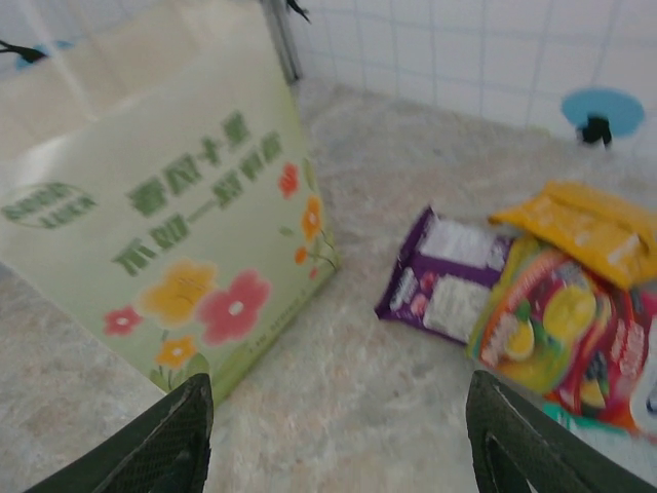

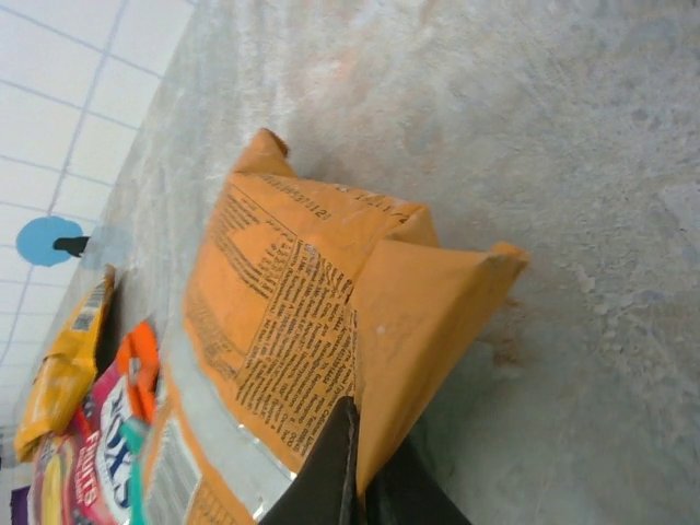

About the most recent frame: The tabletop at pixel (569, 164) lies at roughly 11 cm from the camera.
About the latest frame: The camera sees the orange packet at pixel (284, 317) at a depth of 12 cm.
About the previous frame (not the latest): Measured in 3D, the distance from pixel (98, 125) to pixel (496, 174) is 43 cm.
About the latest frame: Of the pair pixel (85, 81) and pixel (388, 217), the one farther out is pixel (85, 81).
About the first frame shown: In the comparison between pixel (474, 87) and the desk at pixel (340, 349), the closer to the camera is the desk at pixel (340, 349).
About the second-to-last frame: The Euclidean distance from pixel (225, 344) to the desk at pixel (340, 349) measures 11 cm.
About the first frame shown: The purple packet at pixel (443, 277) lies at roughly 36 cm from the camera.
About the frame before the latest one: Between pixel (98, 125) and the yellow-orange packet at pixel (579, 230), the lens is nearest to pixel (98, 125).
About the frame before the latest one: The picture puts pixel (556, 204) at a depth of 37 cm.
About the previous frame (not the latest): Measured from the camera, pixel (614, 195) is 42 cm away.
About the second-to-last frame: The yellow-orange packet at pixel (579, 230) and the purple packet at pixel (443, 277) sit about 12 cm from each other.
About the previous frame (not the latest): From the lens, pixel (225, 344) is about 32 cm away.
